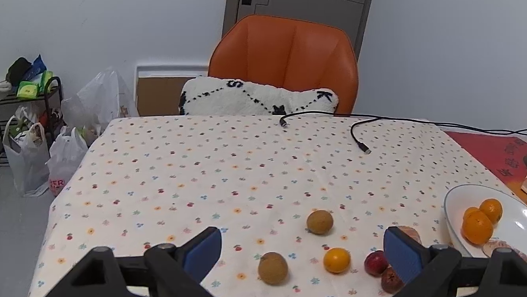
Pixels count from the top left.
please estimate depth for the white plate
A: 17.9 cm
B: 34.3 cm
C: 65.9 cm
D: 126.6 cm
B
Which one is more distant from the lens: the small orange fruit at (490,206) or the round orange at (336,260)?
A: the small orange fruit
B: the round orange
A
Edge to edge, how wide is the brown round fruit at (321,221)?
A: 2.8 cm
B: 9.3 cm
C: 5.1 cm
A
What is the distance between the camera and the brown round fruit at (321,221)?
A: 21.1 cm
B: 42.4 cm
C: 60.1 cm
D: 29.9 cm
D
